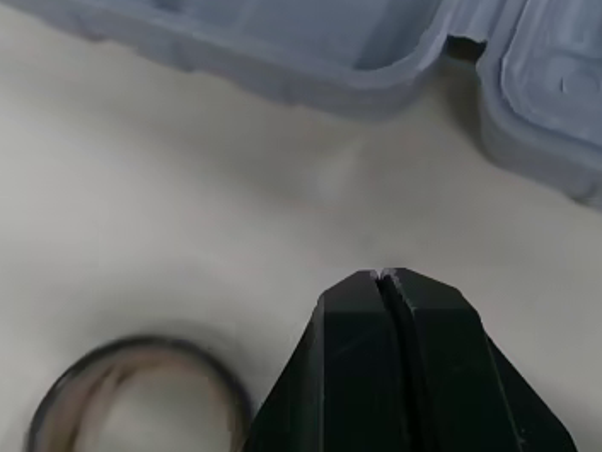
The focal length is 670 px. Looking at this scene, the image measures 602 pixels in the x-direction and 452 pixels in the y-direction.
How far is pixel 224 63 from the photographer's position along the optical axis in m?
0.15

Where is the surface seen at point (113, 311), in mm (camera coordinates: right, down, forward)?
(-40, 18, 141)

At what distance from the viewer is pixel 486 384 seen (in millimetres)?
66

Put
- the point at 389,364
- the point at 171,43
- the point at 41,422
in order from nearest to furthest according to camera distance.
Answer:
the point at 389,364, the point at 41,422, the point at 171,43

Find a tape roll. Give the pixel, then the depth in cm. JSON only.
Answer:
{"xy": [135, 447], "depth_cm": 13.0}

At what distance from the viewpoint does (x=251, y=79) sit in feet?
0.49

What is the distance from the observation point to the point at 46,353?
13.9 centimetres

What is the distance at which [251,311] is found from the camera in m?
0.14

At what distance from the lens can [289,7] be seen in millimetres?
159

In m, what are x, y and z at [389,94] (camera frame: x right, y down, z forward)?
(0.019, -0.028, 0.139)

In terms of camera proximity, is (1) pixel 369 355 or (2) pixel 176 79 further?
(2) pixel 176 79

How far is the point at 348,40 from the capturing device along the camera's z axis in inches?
6.05

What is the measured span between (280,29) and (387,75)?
3.4cm

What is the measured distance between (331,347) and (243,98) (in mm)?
100

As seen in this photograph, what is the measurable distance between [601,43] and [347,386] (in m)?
0.11

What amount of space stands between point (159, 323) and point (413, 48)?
0.268ft

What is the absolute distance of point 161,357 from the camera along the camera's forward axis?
13.3 centimetres

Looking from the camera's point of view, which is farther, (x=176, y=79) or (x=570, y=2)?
(x=176, y=79)
